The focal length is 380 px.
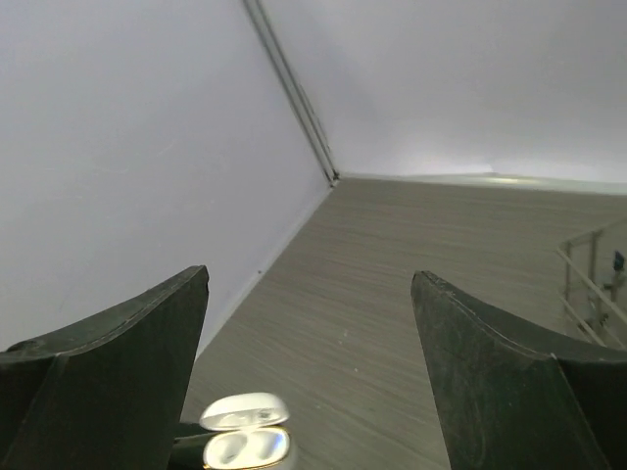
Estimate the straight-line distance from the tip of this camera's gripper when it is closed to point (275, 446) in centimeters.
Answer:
13.1

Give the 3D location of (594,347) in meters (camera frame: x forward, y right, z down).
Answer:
(0.075, 0.055, 0.022)

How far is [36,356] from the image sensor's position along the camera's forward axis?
2.49 inches

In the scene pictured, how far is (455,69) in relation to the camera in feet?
2.10

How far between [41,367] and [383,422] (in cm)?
48.8

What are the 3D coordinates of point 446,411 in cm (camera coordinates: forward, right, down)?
(11.1, 3.8, 5.2)

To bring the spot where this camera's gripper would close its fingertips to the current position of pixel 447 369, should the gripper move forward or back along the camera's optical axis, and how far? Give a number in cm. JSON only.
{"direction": "back", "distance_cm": 4.0}

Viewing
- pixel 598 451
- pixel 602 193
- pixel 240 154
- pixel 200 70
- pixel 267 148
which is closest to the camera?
pixel 598 451

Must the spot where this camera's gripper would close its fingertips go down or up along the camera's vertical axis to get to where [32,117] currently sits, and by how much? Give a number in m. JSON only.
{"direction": "up", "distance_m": 0.178}

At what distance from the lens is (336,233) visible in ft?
2.57

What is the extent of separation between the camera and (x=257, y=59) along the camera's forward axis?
78.3 centimetres

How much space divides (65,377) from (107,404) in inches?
0.68

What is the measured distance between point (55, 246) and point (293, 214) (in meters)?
0.50

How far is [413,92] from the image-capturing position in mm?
718

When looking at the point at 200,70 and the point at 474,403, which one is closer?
the point at 474,403

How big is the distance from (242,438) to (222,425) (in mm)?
20

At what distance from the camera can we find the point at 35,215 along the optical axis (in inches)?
21.34

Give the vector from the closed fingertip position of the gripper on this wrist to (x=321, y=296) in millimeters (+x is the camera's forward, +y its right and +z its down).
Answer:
(526, 15, 90)

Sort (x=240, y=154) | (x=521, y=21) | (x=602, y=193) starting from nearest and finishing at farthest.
(x=521, y=21) → (x=602, y=193) → (x=240, y=154)

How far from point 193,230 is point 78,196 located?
0.675 feet

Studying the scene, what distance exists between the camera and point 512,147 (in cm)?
67.9

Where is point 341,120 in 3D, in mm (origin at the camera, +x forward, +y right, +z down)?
(885, 61, -262)

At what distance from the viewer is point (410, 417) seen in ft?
1.54

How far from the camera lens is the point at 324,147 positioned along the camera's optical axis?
959 millimetres

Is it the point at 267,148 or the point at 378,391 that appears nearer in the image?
the point at 378,391

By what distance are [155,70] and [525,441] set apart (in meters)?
0.71

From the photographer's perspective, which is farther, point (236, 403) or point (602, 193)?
point (602, 193)
